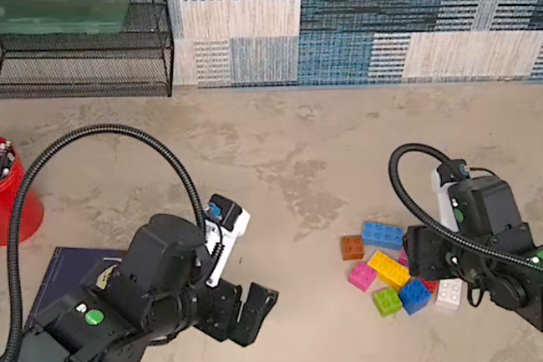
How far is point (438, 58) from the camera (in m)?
1.233
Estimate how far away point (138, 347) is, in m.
0.569
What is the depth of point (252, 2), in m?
1.130
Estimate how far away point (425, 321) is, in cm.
94.4
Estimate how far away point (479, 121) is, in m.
1.205
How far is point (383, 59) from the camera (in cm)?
123.3
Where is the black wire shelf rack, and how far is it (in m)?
(111, 31), 0.962 m
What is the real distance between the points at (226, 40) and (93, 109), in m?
0.288
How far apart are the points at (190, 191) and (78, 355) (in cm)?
20.5
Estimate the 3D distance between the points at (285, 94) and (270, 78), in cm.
4.6
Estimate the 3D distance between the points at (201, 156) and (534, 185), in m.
0.577
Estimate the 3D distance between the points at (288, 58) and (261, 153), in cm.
20.8
